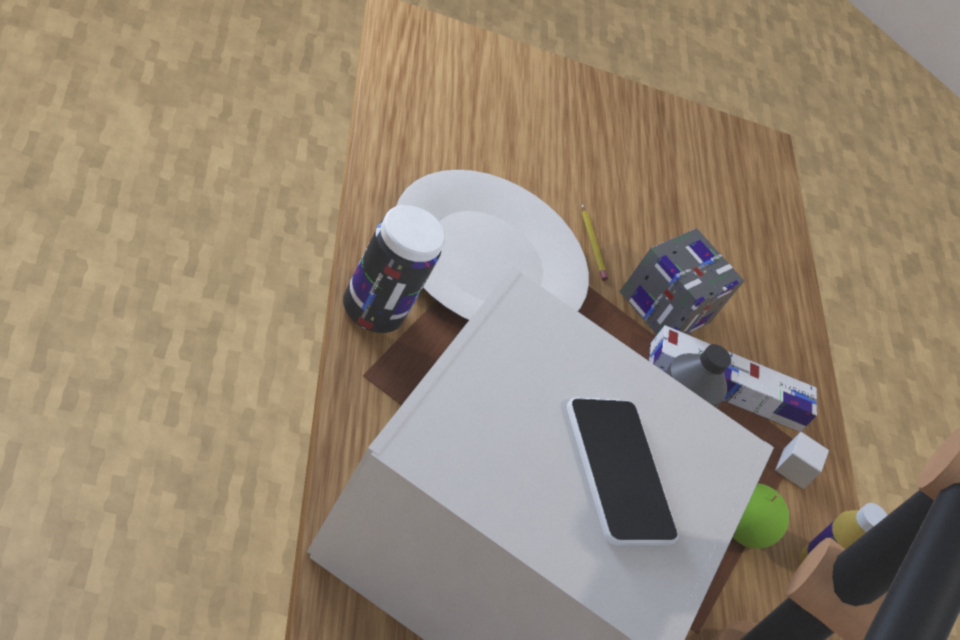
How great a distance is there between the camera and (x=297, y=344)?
2.67 metres

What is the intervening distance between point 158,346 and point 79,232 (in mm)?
287

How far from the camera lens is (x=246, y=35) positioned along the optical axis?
3.16 metres

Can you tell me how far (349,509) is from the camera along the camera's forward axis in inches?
48.00

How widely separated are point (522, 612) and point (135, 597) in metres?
1.20

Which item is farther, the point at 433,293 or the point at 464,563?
the point at 433,293

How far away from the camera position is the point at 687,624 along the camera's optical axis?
3.869 feet

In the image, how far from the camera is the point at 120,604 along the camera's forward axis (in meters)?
2.21

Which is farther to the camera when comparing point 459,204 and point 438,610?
point 459,204

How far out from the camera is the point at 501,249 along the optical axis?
1637mm

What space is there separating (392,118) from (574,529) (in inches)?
27.43

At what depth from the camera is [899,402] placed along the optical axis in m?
3.25

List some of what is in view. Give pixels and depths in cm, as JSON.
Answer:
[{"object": "plate", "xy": [495, 239], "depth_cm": 164.3}, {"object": "cube", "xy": [802, 460], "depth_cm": 156.4}]

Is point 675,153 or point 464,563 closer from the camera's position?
point 464,563

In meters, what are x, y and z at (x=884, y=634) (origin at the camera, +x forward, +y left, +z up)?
(0.978, -0.282, -0.220)

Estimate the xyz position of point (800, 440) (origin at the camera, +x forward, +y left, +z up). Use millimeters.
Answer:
(1580, -362, -136)

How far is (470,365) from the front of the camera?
49.88 inches

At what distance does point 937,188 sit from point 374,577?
301.7 cm
